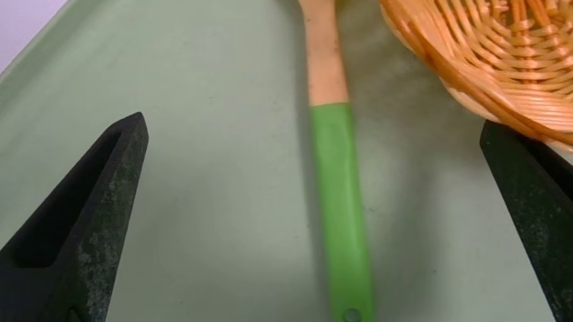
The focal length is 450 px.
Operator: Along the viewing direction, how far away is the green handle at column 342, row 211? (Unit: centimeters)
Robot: 14.9 centimeters
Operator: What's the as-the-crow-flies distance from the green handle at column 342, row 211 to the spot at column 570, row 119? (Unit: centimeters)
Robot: 7.0 centimeters
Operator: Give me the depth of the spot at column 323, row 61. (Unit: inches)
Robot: 6.1 inches
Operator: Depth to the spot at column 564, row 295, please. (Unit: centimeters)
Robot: 8.9 centimeters
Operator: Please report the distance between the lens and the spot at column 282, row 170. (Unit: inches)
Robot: 6.6 inches
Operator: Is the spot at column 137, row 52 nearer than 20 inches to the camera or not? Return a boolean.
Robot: true
